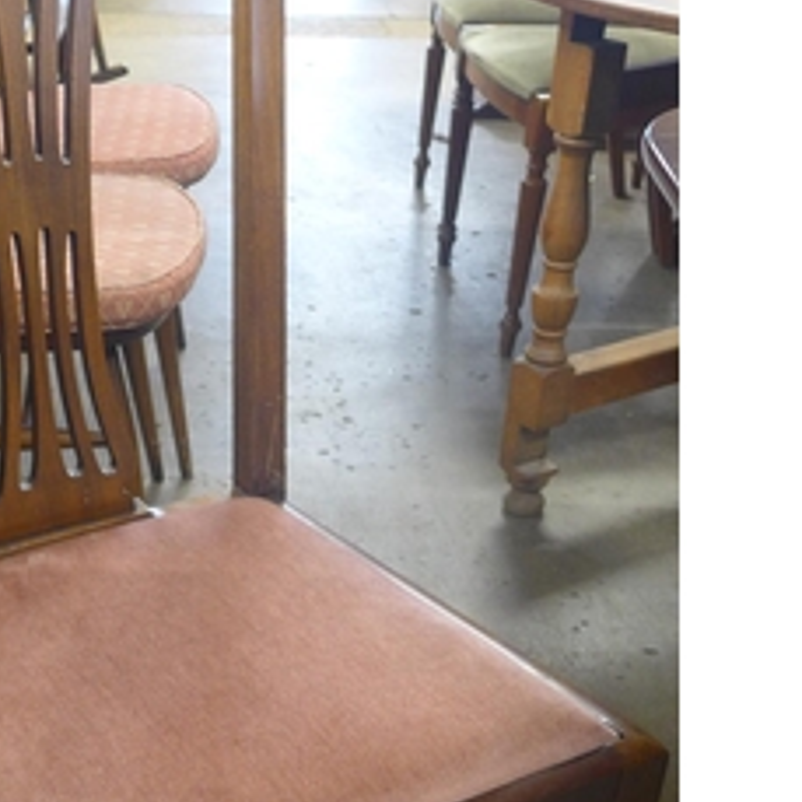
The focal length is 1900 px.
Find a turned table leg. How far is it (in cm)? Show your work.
Location: (562, 253)
Edge pixels: (520, 516), (593, 22)
Apparent size = √((593 - 520)² + (516 - 22)²) = 499 px
Actual size ≈ 58.7 cm
Depth = focal length · actual size / apparent size = 1900 · 58.7 / 499 = 223.5 cm
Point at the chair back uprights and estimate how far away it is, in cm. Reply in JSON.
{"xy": [8, 96], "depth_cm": 132.2}
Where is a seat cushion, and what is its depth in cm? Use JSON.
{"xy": [183, 719], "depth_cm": 124.4}
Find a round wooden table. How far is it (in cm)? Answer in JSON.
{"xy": [579, 127], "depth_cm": 214.8}
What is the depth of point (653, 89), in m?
2.279
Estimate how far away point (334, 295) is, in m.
2.963
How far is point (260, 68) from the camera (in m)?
1.395
